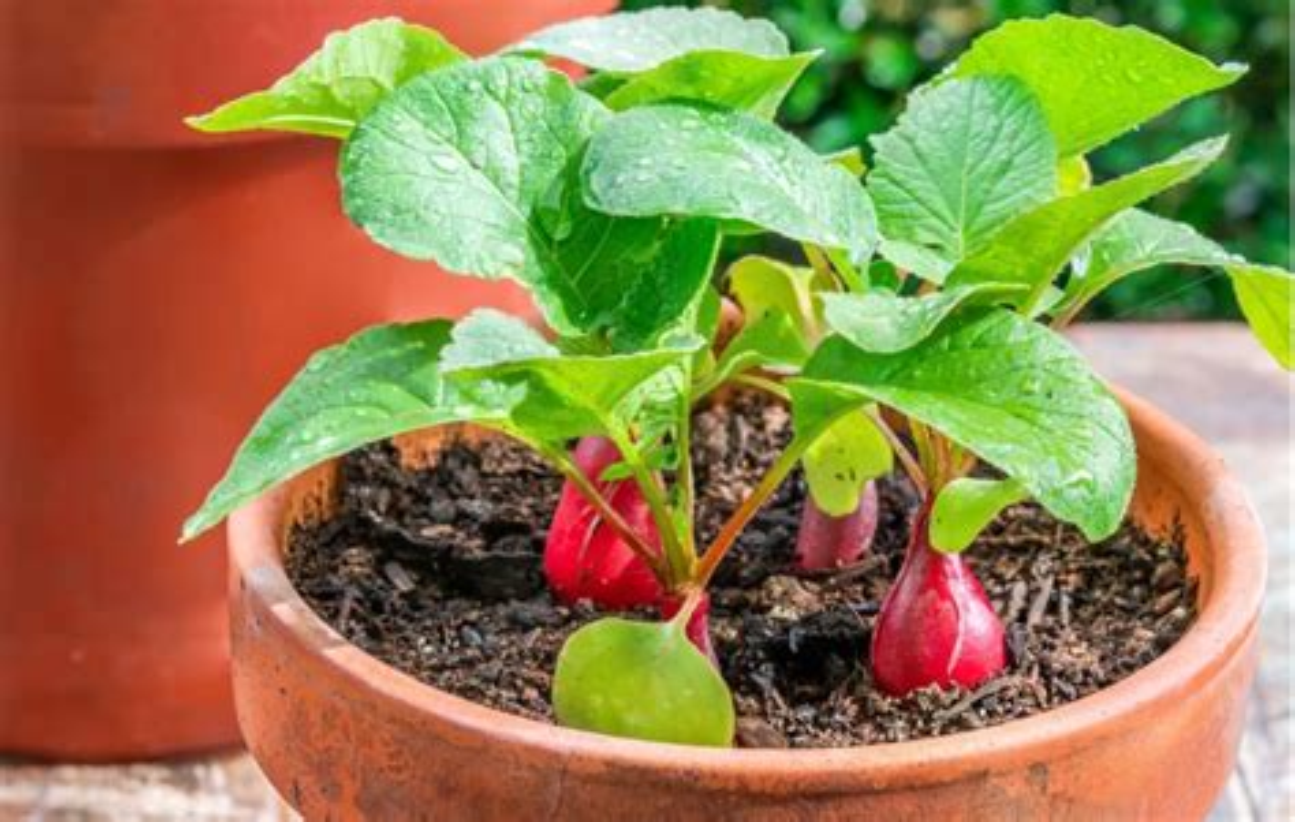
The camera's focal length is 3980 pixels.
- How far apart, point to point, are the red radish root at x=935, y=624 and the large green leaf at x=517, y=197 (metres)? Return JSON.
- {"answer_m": 0.134}
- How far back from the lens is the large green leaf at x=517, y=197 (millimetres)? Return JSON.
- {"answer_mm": 834}
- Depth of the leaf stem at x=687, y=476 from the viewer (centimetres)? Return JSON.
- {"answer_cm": 85.8}
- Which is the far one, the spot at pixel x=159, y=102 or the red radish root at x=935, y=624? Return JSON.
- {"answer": "spot at pixel x=159, y=102"}
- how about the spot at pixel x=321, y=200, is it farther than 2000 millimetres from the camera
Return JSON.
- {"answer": false}
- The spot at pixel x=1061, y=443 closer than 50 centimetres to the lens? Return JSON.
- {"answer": false}
